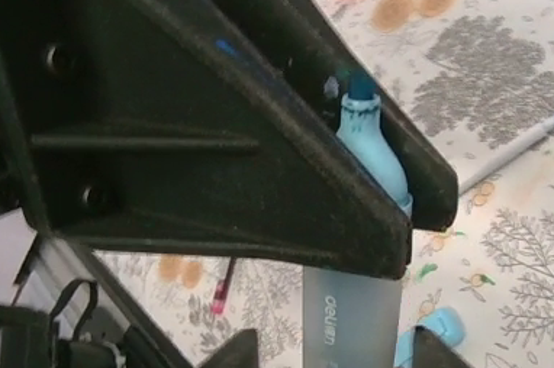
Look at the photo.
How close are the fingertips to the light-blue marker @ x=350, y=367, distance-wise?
Close to 1.4 centimeters.
